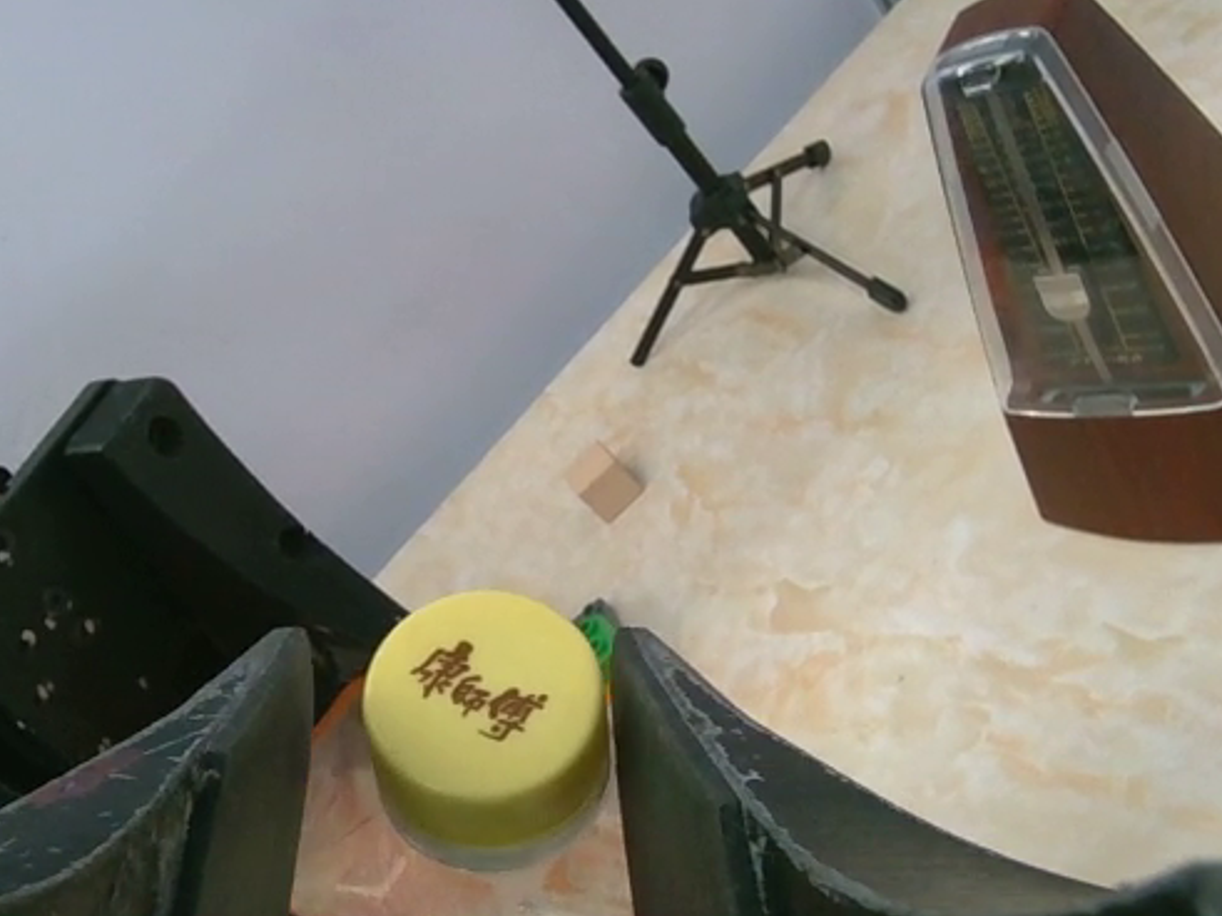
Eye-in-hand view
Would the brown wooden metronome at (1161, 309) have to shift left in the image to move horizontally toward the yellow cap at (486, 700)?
Yes.

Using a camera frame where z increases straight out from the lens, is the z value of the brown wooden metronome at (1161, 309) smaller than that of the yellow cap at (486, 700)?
No.

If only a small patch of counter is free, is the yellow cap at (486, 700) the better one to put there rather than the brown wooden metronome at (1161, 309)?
Yes.

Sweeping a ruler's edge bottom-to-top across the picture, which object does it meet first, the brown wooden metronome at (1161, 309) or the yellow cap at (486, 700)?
The yellow cap.

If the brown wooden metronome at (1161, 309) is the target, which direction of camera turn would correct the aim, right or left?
Right.

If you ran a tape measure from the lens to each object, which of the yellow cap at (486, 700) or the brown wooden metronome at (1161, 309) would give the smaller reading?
The yellow cap.

